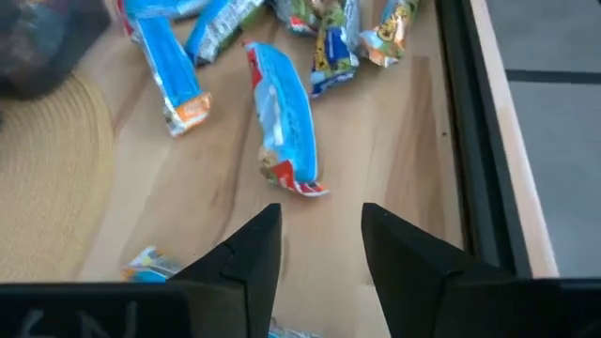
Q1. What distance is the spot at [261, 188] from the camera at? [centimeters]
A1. 18.6

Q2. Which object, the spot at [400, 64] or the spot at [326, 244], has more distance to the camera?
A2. spot at [400, 64]

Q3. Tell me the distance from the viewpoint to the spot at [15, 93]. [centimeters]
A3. 23.9

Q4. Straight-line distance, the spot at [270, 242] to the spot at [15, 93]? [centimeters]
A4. 28.0

